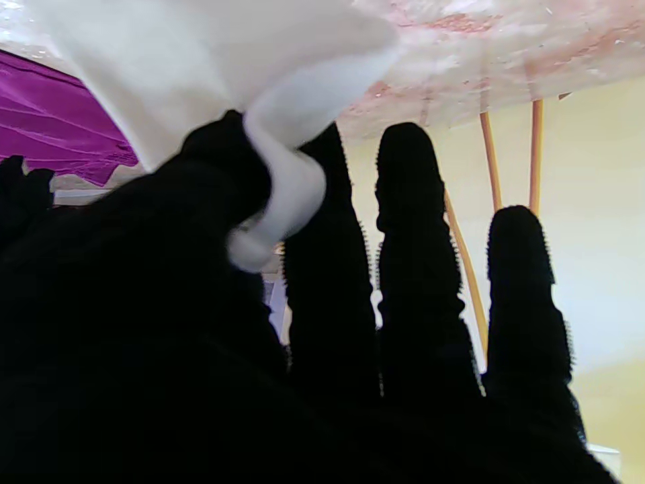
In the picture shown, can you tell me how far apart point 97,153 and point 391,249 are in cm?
42.8

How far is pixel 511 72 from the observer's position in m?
0.308

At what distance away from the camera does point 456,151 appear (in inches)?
19.41

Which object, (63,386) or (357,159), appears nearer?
(63,386)

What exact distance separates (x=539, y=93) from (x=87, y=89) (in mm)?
422

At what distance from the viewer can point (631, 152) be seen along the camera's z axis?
36.8cm

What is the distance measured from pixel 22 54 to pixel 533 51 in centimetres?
34.2

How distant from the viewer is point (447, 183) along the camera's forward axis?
50.8 centimetres

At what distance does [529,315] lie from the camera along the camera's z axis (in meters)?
0.112

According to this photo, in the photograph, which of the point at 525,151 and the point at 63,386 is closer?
the point at 63,386

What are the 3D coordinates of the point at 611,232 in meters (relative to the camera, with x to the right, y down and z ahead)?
(0.327, -0.011, 0.395)

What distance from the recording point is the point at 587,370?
43.3cm

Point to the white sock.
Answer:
(222, 74)

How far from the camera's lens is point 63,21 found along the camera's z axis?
188mm

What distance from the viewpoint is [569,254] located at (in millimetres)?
428

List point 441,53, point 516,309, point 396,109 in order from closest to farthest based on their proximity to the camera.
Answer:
point 516,309 < point 441,53 < point 396,109

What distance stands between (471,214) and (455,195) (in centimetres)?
3.4

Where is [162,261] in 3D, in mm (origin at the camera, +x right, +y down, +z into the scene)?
(-26, 3, 62)
